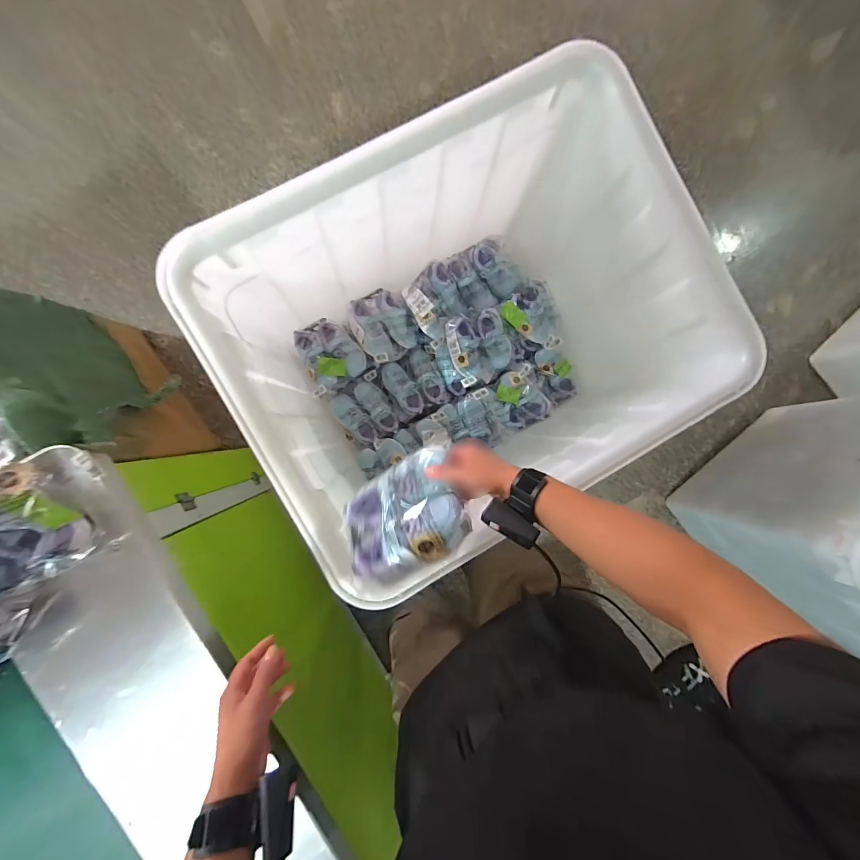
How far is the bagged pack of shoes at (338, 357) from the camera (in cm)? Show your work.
Edges: (316, 321), (348, 385)
True size ≈ 21.6 cm
Size in pixels = √((348 - 316)² + (385 - 321)²) = 72 px
Focal length ≈ 360 px
Depth = focal length · true size / size in pixels = 360 · 21.6 / 72 = 108.0 cm
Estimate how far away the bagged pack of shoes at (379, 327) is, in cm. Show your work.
Edges: (367, 295), (400, 359)
True size ≈ 21.6 cm
Size in pixels = √((400 - 367)² + (359 - 295)²) = 72 px
Depth = focal length · true size / size in pixels = 360 · 21.6 / 72 = 108.0 cm
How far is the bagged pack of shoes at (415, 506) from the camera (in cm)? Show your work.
Edges: (350, 550), (462, 499)
True size ≈ 18.2 cm
Size in pixels = √((462 - 350)² + (550 - 499)²) = 123 px
Depth = focal length · true size / size in pixels = 360 · 18.2 / 123 = 53.3 cm
